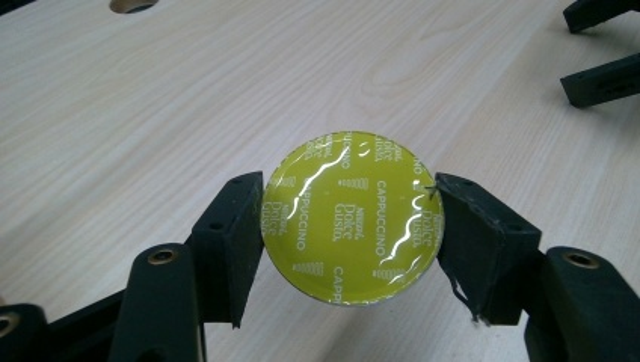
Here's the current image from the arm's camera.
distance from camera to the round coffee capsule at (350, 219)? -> 83 mm.
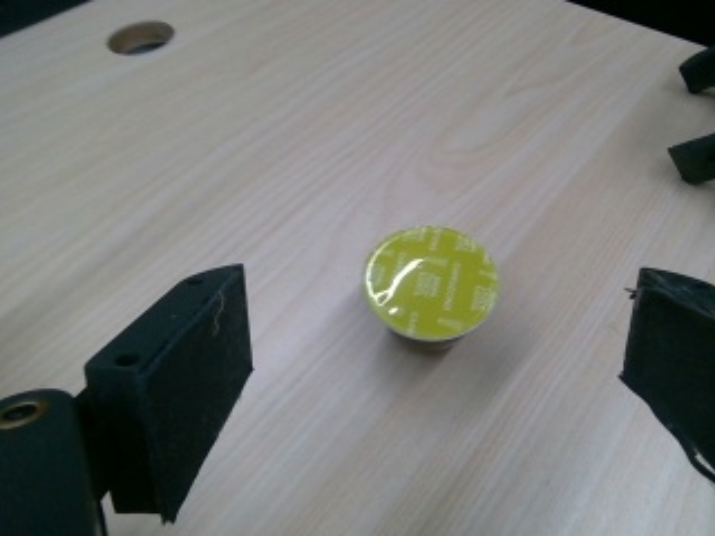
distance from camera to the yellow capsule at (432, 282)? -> 188 mm.
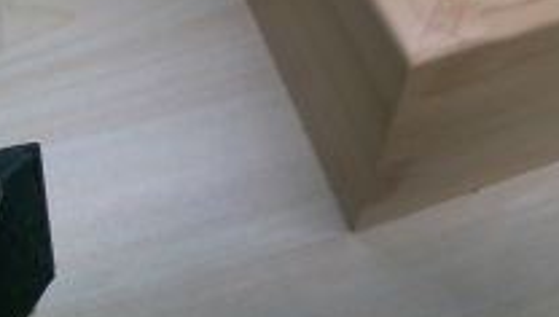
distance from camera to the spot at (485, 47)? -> 93 mm.
